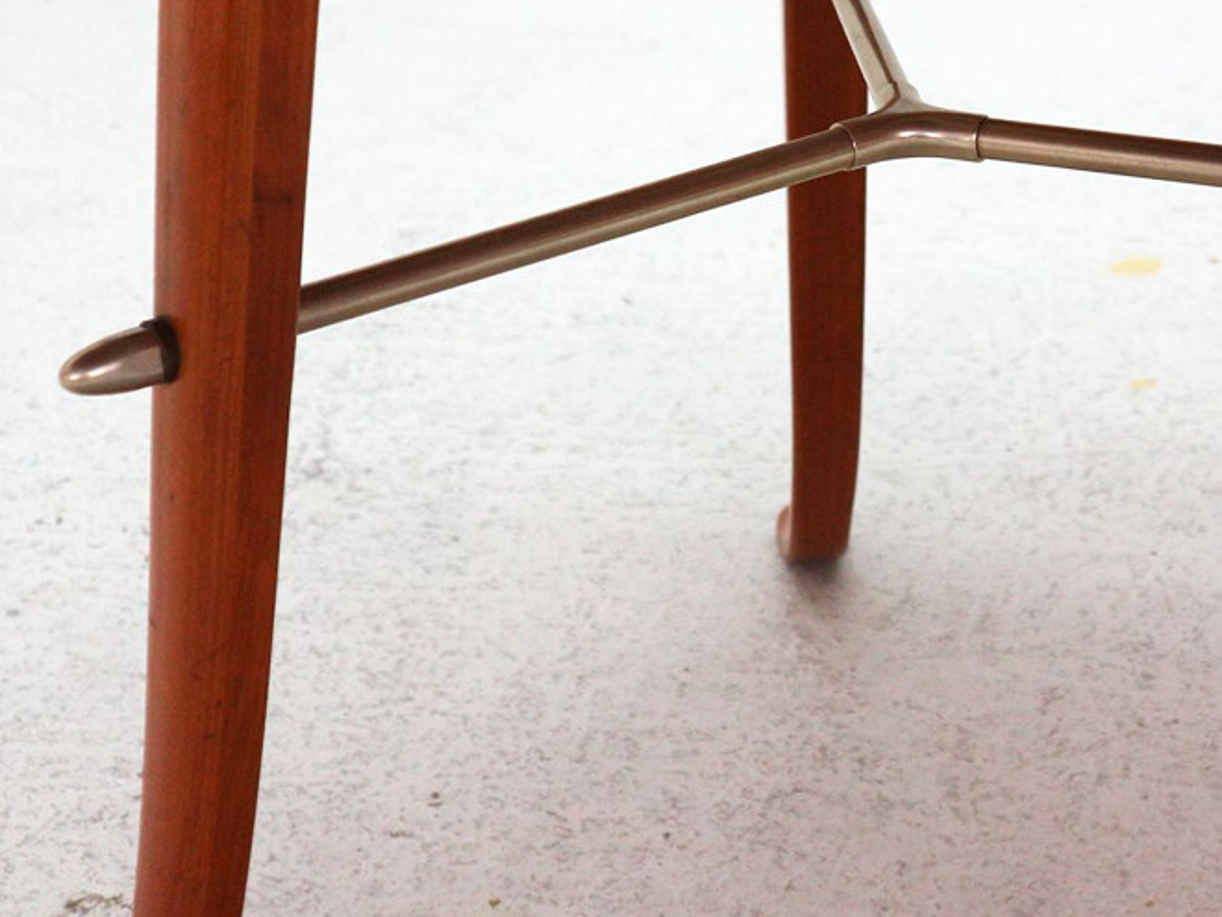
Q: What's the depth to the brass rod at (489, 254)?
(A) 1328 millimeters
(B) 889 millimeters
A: B
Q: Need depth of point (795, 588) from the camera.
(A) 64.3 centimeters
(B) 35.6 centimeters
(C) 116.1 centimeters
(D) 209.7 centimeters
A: C
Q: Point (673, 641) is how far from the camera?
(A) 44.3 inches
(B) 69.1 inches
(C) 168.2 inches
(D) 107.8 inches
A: A
